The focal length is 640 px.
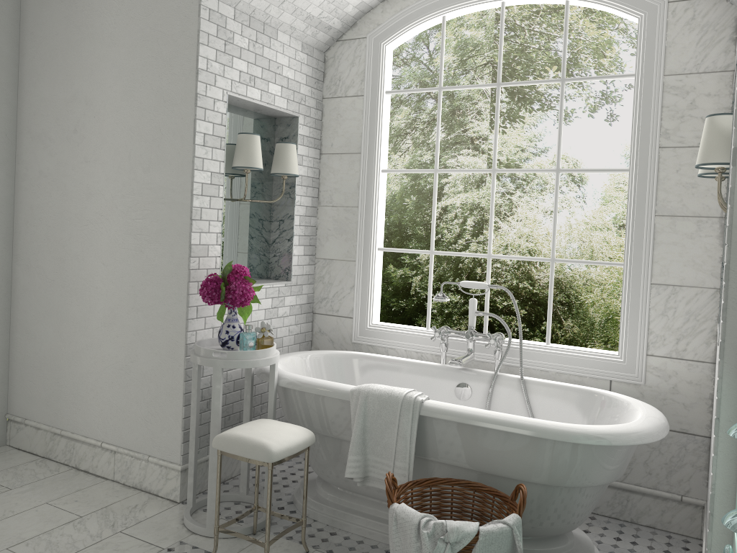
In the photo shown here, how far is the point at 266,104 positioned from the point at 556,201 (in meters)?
1.83

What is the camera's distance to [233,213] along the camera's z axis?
13.0ft

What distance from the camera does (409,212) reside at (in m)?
9.73

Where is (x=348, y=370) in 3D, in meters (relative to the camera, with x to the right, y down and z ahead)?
(-0.12, 0.75, 3.94)

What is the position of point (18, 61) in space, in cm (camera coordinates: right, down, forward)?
(-226, -121, 412)

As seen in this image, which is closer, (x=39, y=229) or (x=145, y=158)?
(x=145, y=158)

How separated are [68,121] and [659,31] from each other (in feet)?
11.3

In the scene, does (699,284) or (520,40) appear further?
(520,40)

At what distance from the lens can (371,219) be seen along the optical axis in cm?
425

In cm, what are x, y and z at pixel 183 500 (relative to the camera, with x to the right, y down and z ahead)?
(-101, 137, 348)

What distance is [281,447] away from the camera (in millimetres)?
2746

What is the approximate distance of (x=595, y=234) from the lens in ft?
27.7

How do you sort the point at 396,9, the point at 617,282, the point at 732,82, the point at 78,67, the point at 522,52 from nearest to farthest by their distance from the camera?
the point at 732,82
the point at 78,67
the point at 396,9
the point at 617,282
the point at 522,52

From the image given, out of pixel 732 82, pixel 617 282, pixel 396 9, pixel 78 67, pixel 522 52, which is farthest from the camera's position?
pixel 522 52

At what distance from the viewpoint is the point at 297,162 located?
159 inches

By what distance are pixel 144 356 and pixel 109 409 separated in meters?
0.44

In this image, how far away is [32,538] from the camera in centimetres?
300

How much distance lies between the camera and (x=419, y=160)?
9658mm

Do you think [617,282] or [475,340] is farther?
[617,282]

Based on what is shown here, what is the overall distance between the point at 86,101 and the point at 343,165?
5.37ft

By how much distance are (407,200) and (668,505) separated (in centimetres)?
678

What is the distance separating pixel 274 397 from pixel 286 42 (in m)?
2.21

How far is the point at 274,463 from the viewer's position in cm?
274
